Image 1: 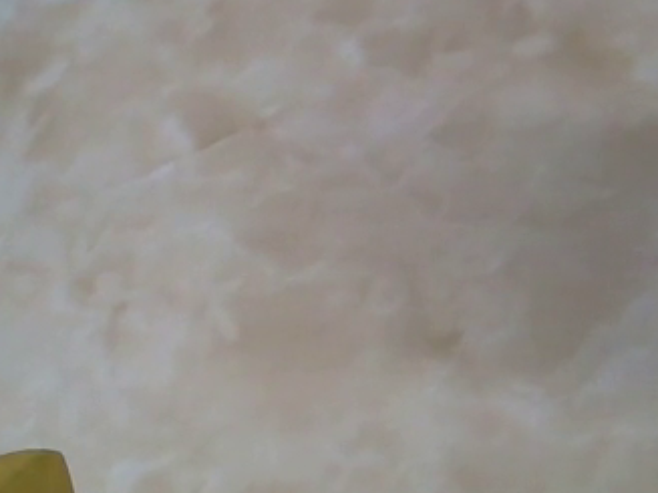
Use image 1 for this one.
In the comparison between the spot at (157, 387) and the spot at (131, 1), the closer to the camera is the spot at (157, 387).
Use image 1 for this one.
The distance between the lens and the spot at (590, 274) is 0.27 meters.
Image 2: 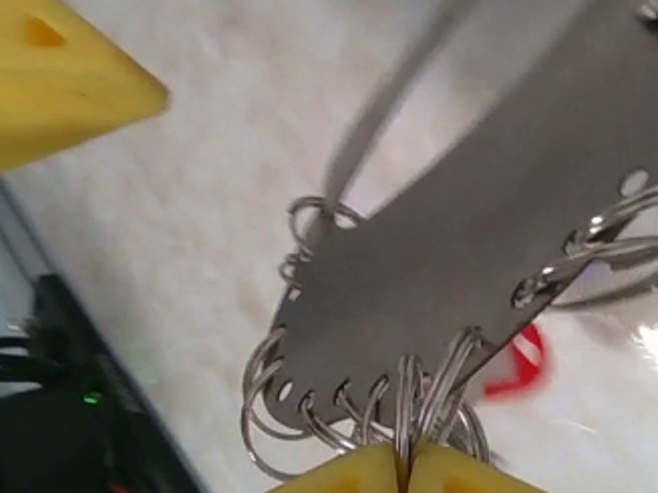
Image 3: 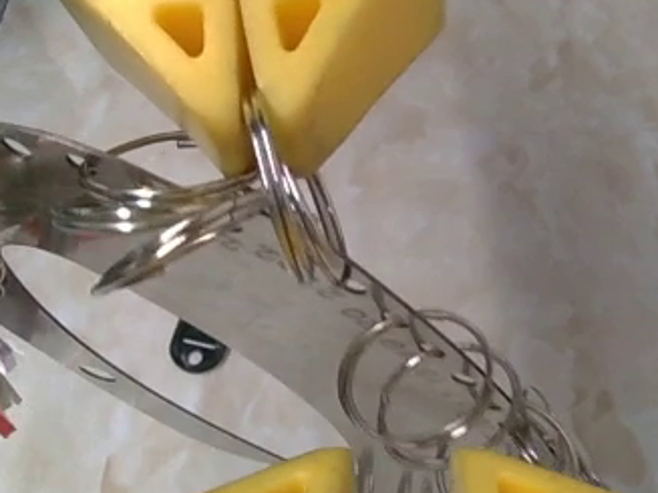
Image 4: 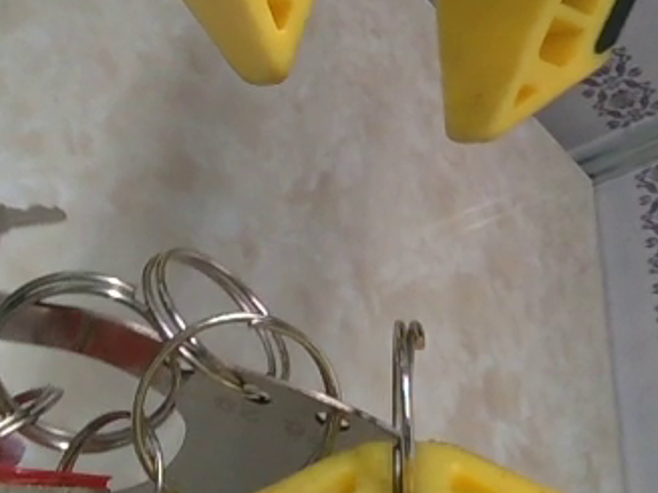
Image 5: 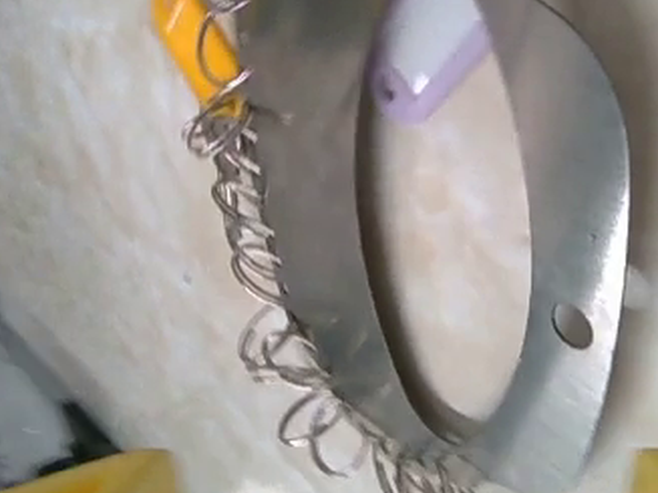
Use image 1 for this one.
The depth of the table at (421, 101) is 0.33 meters.
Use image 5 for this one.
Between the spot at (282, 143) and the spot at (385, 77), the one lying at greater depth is the spot at (282, 143).
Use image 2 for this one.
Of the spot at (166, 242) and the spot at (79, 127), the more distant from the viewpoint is the spot at (166, 242).
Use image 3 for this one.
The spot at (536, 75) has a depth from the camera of 0.43 meters.
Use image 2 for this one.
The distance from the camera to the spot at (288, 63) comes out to 0.28 meters.
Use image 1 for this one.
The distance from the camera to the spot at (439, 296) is 0.29 meters.
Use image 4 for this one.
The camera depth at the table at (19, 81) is 0.36 meters.
